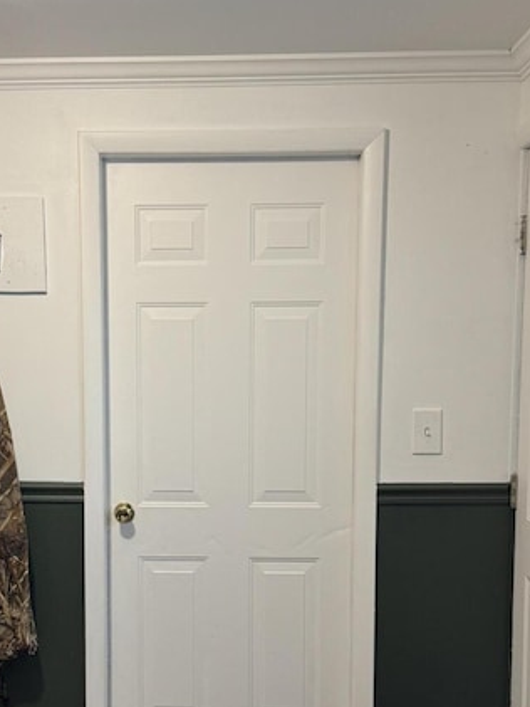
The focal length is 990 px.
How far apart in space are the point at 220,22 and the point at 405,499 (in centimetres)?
141

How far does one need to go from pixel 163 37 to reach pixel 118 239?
58 cm

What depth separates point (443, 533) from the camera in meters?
2.93

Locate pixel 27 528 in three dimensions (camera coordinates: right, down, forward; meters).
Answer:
(-0.72, 0.53, 2.92)

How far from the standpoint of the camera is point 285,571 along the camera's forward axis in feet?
9.86

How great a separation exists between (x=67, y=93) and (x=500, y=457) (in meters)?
1.65

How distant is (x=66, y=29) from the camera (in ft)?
8.71

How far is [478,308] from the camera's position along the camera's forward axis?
2954 mm

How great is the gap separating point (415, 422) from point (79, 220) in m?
1.15

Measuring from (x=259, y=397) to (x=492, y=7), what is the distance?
1.20 m

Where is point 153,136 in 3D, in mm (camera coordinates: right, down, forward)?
(-328, -623, 2957)

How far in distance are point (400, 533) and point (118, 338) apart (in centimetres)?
103

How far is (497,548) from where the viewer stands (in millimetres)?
2934

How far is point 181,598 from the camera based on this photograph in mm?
2996

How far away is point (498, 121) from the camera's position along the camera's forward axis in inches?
117

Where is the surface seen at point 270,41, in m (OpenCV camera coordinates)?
(0.01, -0.83, 2.80)

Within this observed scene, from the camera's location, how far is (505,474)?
294 cm

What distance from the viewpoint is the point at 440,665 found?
292 cm
